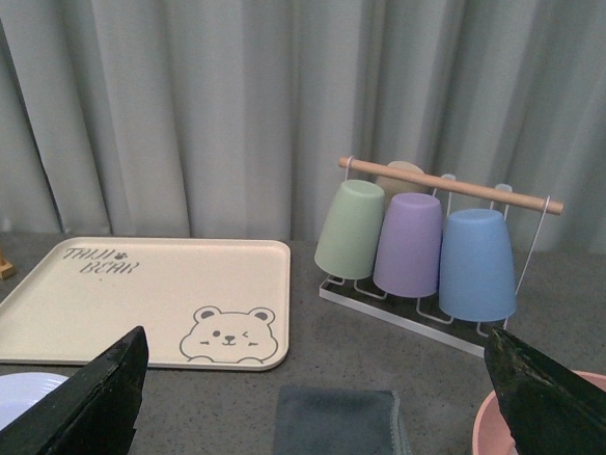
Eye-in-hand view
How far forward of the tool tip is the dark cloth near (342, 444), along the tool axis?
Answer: 15.6 centimeters
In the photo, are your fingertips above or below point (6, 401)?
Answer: Above
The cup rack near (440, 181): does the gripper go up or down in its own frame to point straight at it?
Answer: Down
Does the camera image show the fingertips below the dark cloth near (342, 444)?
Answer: No
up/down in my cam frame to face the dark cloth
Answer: Down
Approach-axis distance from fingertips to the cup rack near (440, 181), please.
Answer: 38.3 centimeters
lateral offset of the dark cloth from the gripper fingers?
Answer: Right: 5.3 centimeters
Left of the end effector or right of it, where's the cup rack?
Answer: Right
